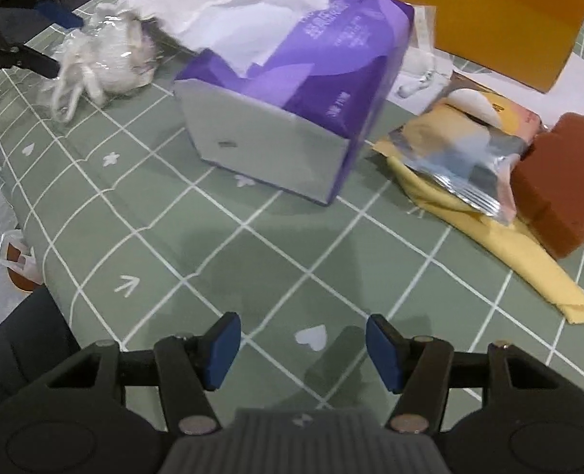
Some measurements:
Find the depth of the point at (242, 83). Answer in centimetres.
15.6 centimetres
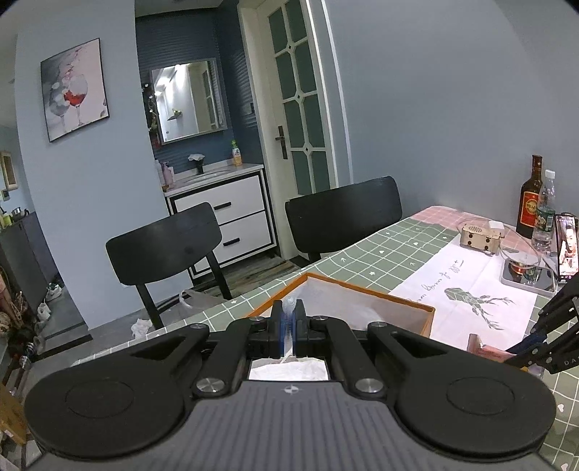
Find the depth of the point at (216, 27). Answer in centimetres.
186.5 centimetres
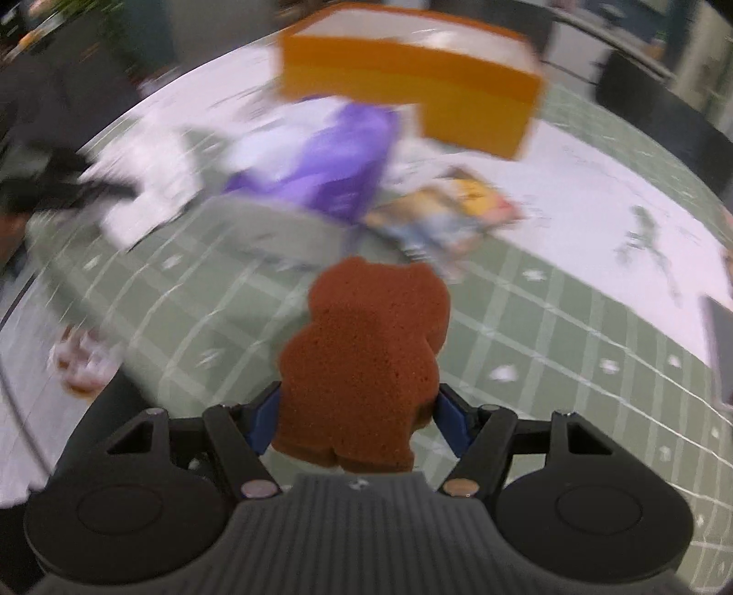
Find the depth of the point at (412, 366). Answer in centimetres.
12.5 centimetres
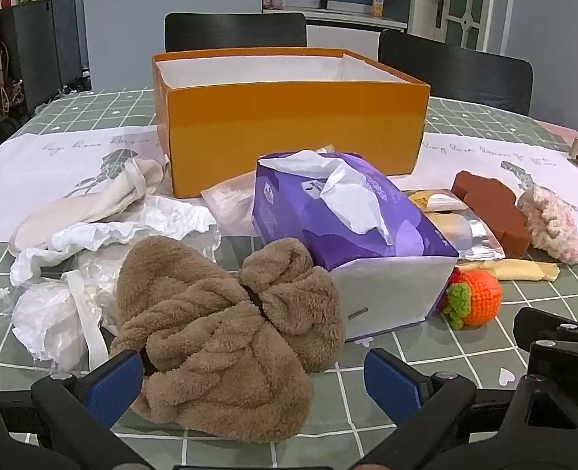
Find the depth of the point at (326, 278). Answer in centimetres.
21.5 centimetres
